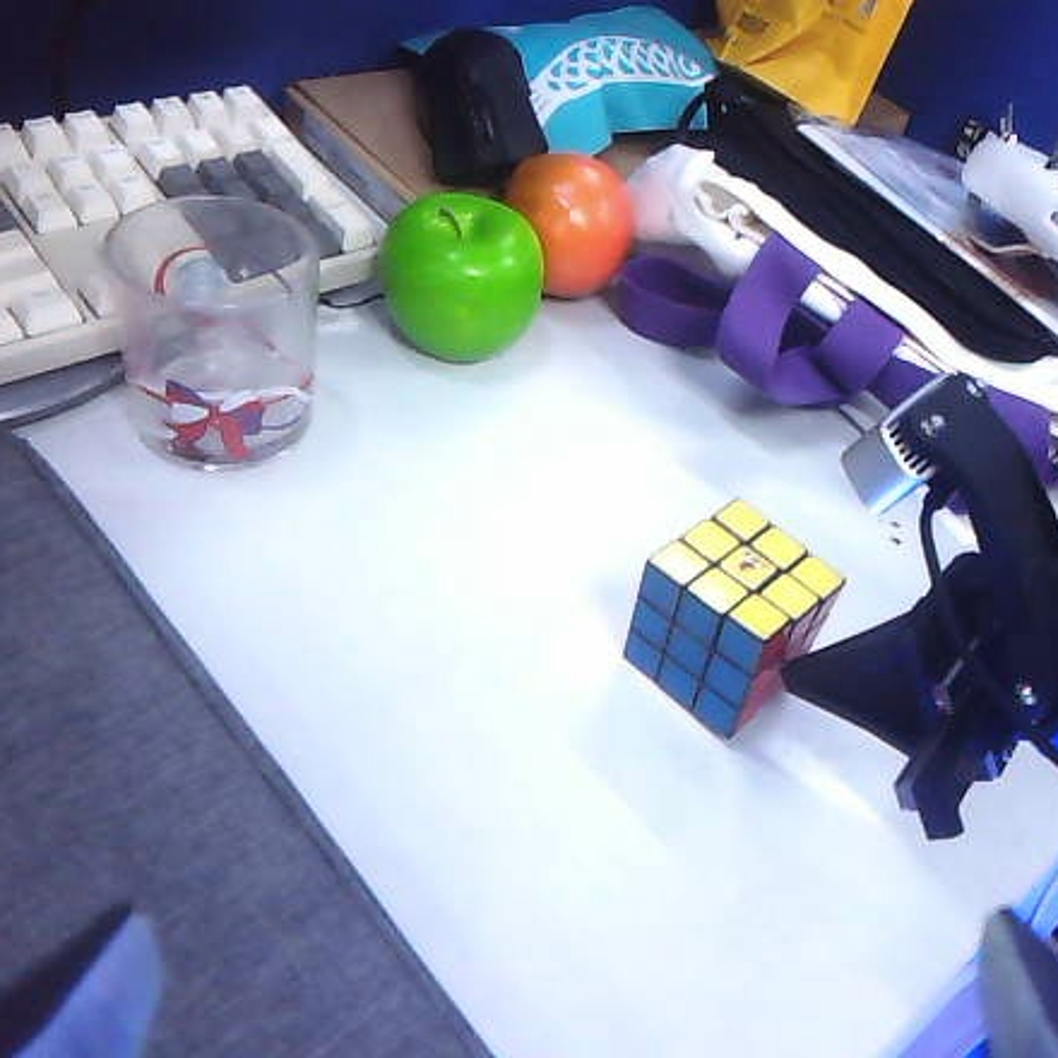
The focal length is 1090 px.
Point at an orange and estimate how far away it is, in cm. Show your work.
Pixel: (575, 222)
Opposite edges: (551, 155), (605, 284)
Span in the image = sqrt((605 - 551)^2 + (284 - 155)^2) = 140 px
True span ≈ 7.2 cm
Distance = focal length * true span / span in the image = 1090 * 7.2 / 140 = 56.1 cm
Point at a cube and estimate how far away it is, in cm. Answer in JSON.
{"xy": [732, 614], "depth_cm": 39.8}
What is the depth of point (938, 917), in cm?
39.5
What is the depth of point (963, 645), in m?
0.351
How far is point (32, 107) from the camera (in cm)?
55.9
